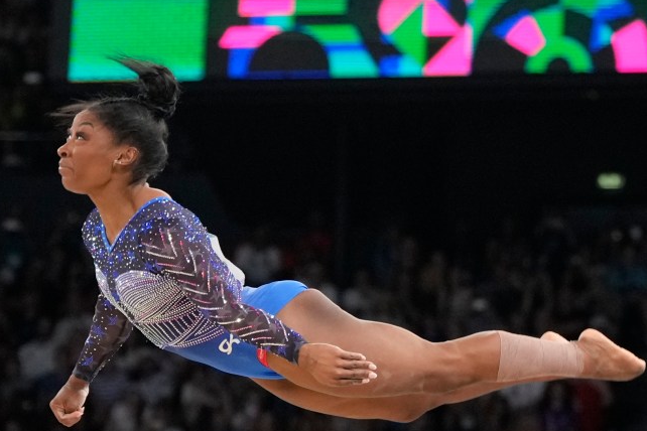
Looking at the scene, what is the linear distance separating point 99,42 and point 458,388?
14467 millimetres

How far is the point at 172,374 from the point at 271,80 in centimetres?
271

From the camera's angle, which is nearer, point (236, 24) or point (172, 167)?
point (236, 24)

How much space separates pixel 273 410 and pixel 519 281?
251 cm

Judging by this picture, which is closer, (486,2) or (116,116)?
(116,116)

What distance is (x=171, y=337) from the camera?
9.88 m

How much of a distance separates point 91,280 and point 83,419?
9.94ft

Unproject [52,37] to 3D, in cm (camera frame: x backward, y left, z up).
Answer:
(-2460, 235, 155)

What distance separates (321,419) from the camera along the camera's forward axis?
2160cm

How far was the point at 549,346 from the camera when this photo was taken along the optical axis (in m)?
10.2

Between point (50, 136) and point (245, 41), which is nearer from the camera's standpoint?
point (245, 41)

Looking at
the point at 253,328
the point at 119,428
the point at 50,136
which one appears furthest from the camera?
the point at 50,136

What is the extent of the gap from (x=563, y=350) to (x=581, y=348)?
0.44ft

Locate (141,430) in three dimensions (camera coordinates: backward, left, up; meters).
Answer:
(-22.36, 1.44, -1.70)

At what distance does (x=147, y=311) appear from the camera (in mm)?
9660

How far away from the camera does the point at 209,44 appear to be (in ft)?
79.1

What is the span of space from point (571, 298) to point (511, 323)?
0.65 meters

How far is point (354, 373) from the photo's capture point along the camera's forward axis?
28.0 feet

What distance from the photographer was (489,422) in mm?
21007

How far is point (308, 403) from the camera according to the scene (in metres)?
10.5

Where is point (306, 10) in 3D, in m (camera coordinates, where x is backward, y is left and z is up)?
(-23.71, 0.14, 1.72)

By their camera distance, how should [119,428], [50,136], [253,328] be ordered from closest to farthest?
[253,328]
[119,428]
[50,136]

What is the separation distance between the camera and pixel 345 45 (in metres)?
23.7
